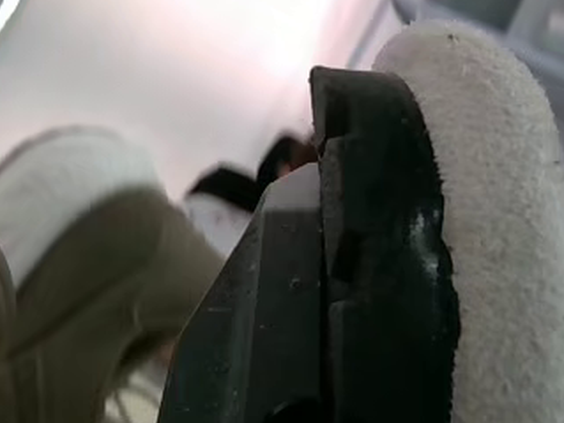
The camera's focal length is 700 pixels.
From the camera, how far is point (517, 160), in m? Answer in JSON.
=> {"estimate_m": 0.063}
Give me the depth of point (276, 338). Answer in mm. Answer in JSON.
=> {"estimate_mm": 64}
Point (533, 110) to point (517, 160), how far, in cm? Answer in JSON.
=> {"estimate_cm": 0.7}
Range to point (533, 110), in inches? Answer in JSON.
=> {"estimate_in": 2.6}
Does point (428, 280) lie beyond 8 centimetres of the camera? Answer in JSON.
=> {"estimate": false}
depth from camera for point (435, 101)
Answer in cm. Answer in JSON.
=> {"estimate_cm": 7.1}
